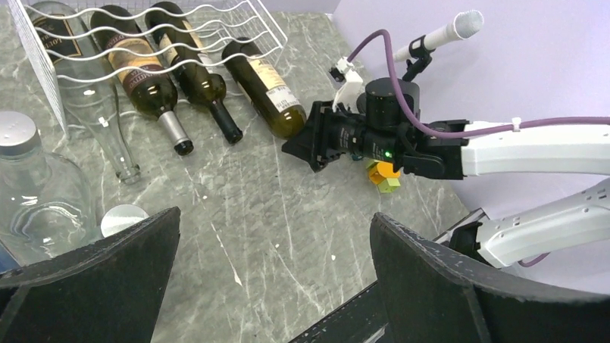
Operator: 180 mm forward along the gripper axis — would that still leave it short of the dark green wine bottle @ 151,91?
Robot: yes
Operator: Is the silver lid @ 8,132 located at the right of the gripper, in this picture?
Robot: no
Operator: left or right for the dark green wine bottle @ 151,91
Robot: left
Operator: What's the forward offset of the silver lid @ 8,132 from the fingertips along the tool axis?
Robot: around 8.9 cm
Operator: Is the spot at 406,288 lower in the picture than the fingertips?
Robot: yes
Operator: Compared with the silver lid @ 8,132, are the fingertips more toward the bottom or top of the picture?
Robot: bottom
